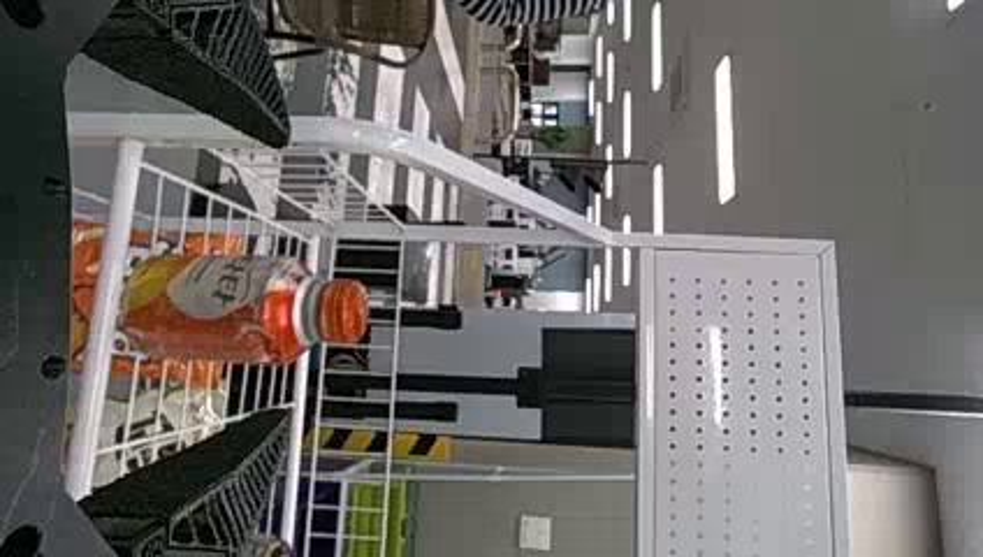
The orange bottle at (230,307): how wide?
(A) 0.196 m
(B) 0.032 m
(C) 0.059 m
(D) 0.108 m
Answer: (C)
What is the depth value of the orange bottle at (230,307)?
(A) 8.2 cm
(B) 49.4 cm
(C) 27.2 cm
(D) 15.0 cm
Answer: (C)
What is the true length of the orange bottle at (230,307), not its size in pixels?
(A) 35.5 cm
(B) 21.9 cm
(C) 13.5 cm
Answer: (C)
